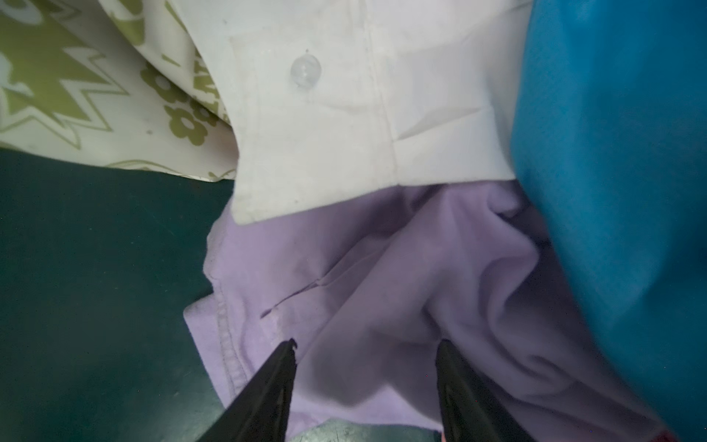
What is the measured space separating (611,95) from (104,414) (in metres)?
0.294

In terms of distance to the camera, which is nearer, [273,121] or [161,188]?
[273,121]

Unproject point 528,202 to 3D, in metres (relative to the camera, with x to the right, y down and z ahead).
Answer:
(0.062, -0.004, 0.091)

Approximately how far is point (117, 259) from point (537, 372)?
0.242m

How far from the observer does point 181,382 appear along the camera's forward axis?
16.3 cm

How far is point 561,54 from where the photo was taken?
0.252 feet

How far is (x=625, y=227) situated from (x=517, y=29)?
72mm

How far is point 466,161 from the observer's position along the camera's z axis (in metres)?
0.089

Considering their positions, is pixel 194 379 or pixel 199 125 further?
pixel 194 379

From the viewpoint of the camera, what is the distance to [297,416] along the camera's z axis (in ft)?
0.477

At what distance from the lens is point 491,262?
0.089 metres

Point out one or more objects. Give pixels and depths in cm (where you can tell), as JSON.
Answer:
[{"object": "white shirt", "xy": [344, 114], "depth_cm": 9.5}, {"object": "bright blue garment", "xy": [612, 153], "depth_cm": 7.3}, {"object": "cloth", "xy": [382, 268]}, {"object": "cream garment", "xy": [76, 76], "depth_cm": 7.5}]

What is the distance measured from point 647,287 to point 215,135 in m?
0.160

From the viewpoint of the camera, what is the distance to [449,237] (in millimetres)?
88

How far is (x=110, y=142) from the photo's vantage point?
8.6 centimetres

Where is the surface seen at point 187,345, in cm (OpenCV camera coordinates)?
(-11.7, 8.3, 16.6)

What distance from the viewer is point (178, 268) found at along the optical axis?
0.172 metres

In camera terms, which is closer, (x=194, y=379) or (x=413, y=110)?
(x=413, y=110)
